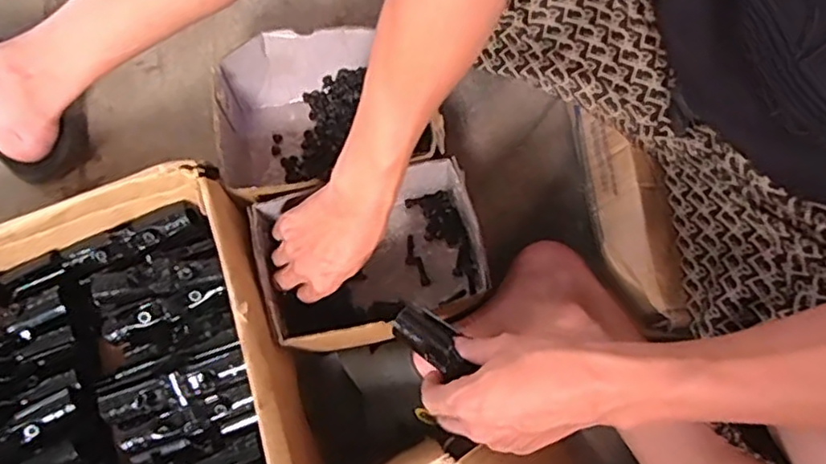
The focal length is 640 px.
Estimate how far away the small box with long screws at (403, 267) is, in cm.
61.2
